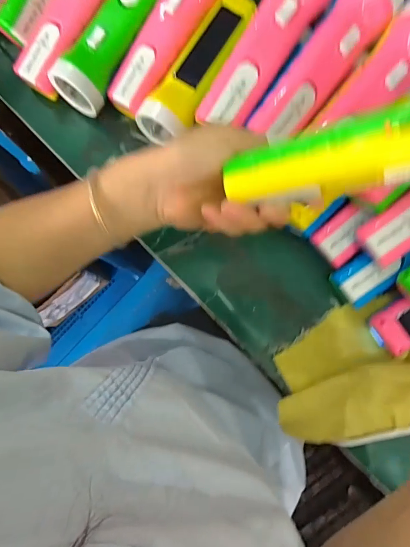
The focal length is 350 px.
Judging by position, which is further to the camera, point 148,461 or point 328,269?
point 328,269

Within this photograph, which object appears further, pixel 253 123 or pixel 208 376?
pixel 208 376

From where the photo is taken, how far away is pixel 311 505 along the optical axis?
0.66 metres

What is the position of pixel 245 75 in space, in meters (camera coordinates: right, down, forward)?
(0.034, -0.166, 0.303)

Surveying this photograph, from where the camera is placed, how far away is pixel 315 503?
65.7 centimetres

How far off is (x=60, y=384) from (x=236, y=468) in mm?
142

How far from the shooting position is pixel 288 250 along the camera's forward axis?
1.194 ft

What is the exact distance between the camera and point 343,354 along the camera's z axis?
0.35 meters

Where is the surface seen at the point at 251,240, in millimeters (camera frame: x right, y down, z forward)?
(50, -34, 369)

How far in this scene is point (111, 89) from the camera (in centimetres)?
35.4

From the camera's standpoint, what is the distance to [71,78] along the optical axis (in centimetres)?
34.1

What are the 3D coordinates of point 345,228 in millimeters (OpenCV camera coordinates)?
(134, -41, 328)

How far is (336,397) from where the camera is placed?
13.15 inches

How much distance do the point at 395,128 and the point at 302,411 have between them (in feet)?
0.86

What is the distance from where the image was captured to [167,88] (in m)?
0.34

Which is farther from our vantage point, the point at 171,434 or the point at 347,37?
the point at 347,37

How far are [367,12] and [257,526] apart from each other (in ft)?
1.28

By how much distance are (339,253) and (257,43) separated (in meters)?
0.20

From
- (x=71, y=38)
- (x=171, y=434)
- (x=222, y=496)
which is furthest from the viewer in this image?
(x=71, y=38)

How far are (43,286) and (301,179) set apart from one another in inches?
8.87

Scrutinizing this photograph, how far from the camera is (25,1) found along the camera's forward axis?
0.36m

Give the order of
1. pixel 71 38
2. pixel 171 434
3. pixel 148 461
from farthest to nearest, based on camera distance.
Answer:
1. pixel 71 38
2. pixel 171 434
3. pixel 148 461
